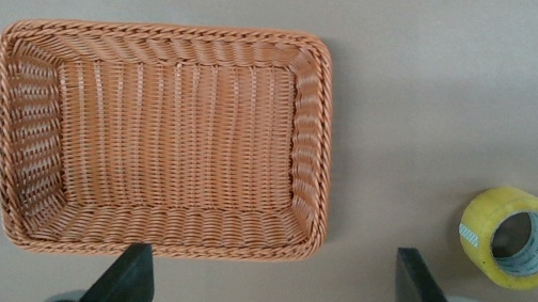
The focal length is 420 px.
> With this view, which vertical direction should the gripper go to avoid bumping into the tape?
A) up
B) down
A) up
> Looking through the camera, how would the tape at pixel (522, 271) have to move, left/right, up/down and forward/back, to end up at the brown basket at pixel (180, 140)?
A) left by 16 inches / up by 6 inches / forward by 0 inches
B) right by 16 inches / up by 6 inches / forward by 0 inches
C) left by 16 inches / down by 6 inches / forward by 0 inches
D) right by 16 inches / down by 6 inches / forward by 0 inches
A) left by 16 inches / up by 6 inches / forward by 0 inches
